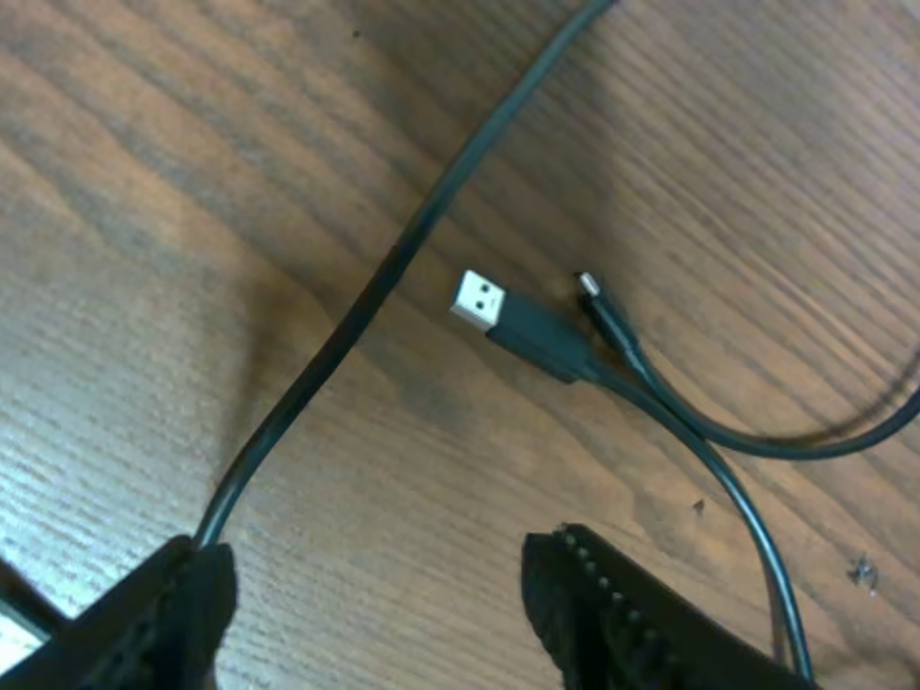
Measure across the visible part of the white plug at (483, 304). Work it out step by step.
Real span ≈ 1.2 cm
Edges: (459, 290), (498, 313)
Span in pixels = sqrt((498 - 459)^2 + (313 - 290)^2) = 45 px
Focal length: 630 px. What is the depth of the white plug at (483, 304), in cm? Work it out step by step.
Depth = focal length * real span / span in pixels = 630 * 1.2 / 45 = 16.8 cm
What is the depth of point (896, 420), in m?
0.207
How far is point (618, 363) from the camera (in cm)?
18.0
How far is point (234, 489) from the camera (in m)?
0.153
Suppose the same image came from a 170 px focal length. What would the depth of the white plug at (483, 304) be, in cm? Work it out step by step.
Depth = focal length * real span / span in pixels = 170 * 1.2 / 45 = 4.5 cm
